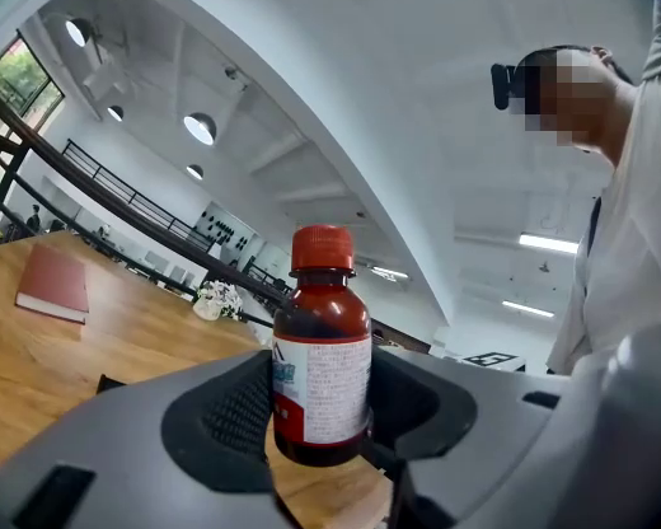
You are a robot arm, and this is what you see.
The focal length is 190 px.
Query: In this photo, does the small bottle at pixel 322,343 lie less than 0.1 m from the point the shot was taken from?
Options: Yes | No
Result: Yes
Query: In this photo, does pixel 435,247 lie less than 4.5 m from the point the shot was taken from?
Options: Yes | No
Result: Yes
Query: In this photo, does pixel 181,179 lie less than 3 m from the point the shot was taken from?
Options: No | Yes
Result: No
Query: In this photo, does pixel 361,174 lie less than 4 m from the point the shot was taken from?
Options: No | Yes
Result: Yes
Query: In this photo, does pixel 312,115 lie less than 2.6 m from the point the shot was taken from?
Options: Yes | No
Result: Yes
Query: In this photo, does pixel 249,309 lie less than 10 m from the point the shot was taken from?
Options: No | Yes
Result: Yes
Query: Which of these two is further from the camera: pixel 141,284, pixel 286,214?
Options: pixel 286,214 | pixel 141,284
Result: pixel 286,214
